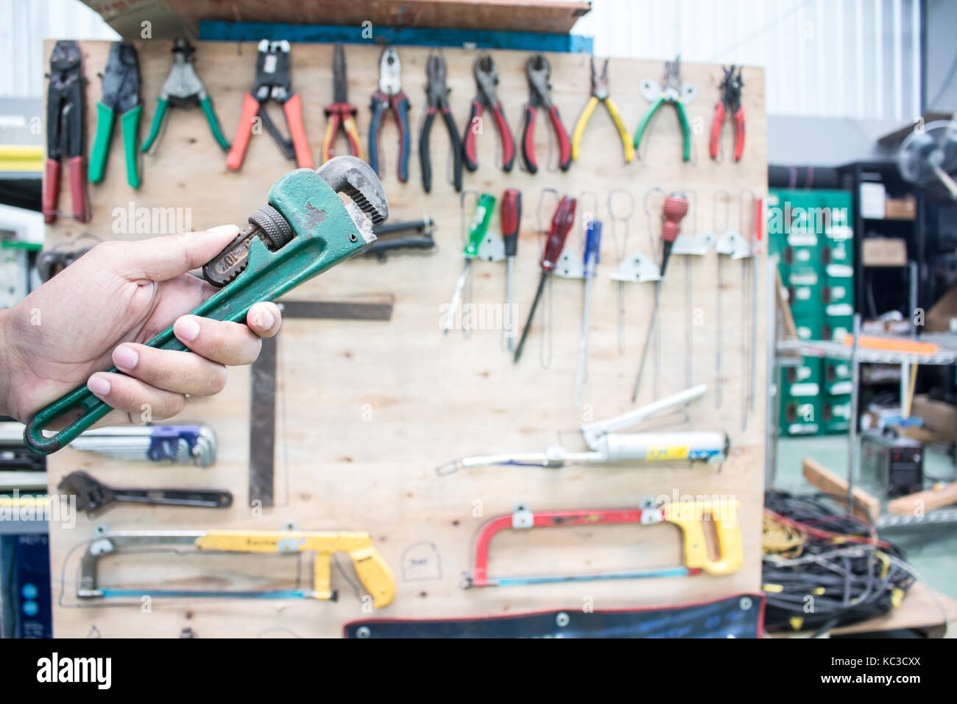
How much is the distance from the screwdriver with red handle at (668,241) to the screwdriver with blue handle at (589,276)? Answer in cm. The distance is about 12.3 cm.
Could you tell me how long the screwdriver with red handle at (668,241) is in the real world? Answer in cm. My estimate is 29.3 cm.
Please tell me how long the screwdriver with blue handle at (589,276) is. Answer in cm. 25.8 cm.
